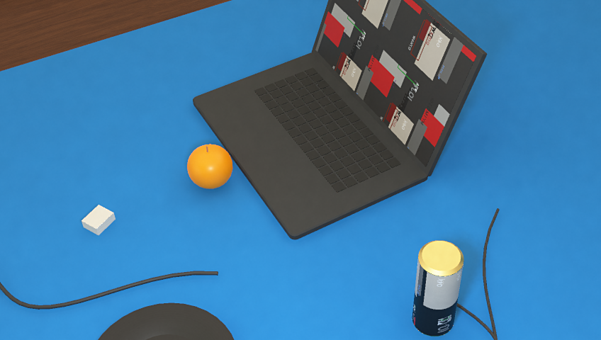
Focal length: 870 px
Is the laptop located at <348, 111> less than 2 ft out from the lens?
no
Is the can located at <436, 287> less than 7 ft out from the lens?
yes
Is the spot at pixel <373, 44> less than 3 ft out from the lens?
no
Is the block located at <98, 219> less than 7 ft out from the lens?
yes
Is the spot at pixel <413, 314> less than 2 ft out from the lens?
no
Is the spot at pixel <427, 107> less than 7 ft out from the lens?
yes
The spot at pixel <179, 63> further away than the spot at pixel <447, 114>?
yes
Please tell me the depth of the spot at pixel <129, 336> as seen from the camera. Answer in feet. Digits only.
3.6
